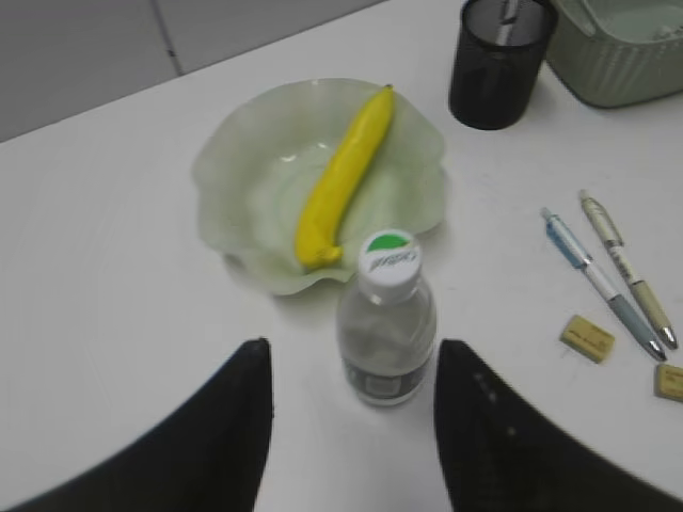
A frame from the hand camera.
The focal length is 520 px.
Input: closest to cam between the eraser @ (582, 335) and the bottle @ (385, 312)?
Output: The nearer one is the bottle.
